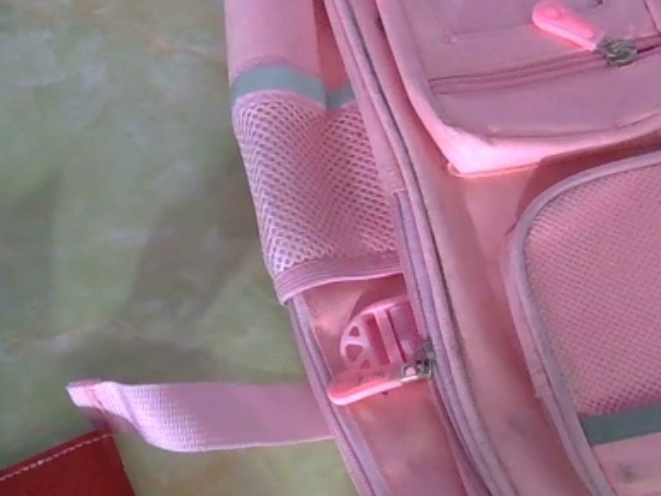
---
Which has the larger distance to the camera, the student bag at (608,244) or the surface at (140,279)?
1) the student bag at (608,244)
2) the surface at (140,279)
2
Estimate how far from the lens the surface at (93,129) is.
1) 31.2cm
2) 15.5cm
1
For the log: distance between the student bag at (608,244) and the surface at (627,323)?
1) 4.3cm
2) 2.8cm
2
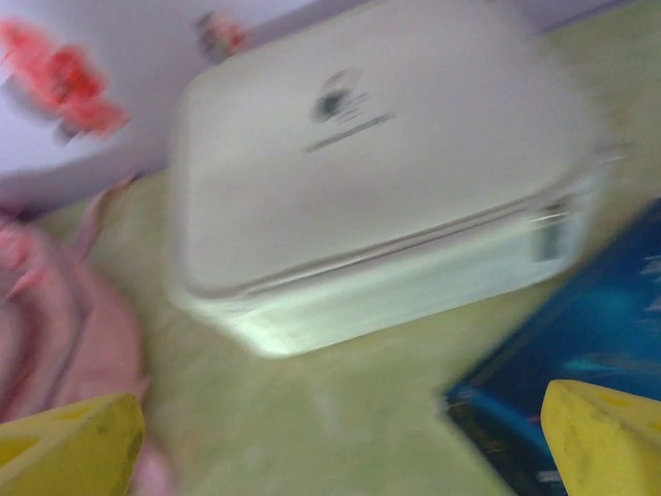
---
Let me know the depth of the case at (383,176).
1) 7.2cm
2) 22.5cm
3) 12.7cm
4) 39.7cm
2
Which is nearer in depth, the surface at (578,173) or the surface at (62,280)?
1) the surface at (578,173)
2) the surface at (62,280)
1
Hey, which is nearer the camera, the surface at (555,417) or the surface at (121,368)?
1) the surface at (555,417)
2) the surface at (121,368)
1
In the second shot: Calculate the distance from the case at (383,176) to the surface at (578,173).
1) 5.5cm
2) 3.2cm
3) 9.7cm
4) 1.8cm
3
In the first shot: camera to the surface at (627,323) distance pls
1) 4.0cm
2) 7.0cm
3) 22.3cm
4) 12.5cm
3
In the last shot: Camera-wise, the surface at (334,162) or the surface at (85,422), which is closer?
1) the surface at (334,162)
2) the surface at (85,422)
2
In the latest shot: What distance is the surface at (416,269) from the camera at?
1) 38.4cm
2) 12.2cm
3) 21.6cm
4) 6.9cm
3
